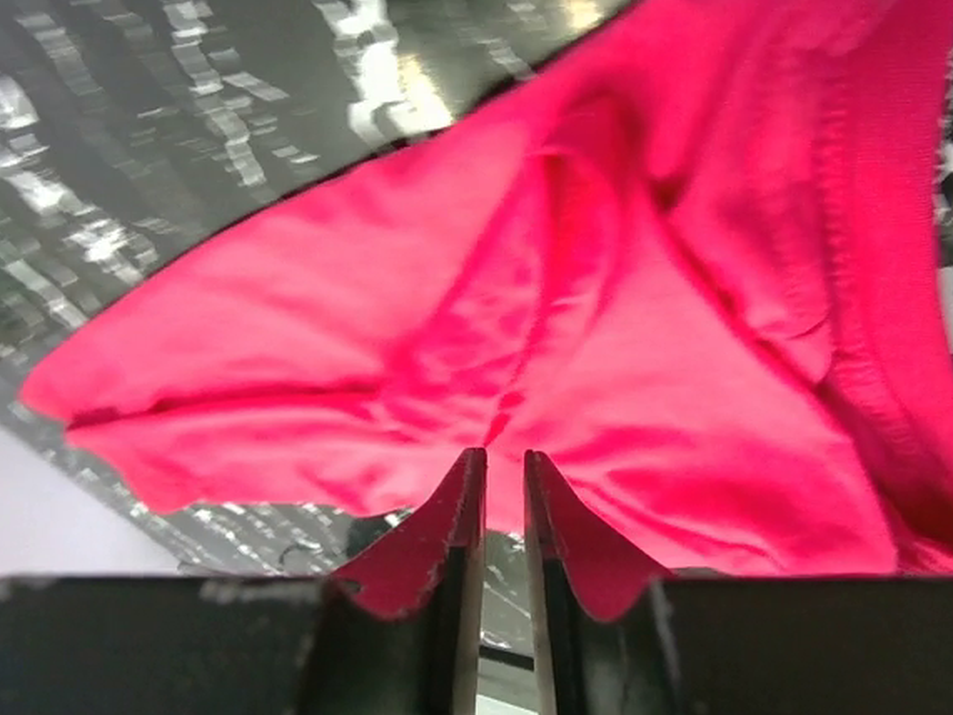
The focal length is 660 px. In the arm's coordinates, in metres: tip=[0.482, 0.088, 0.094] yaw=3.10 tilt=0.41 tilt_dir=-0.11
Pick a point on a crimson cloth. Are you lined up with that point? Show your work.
Crimson cloth: pixel (655, 274)
Where the gripper would land: (599, 277)
Gap right in the picture ≈ 0.015 m
Gap up in the picture ≈ 0.004 m
Picture right, in the arm's axes = (cos(yaw), sin(yaw)) = (cos(3.10), sin(3.10)) = (-0.999, 0.042)
Picture up, in the arm's axes = (-sin(yaw), cos(yaw)) = (-0.042, -0.999)
Move = gap right * picture right + gap up * picture up = 0.015 * (-0.999, 0.042) + 0.004 * (-0.042, -0.999) = (-0.015, -0.003) m
Goal = tip + move = (0.482, 0.088) + (-0.015, -0.003) = (0.467, 0.085) m
Distance to move = sqrt((-0.015)^2 + (-0.003)^2) = 0.015 m
Lined up (within 0.02 m)? 0.015 < 0.02, so yes
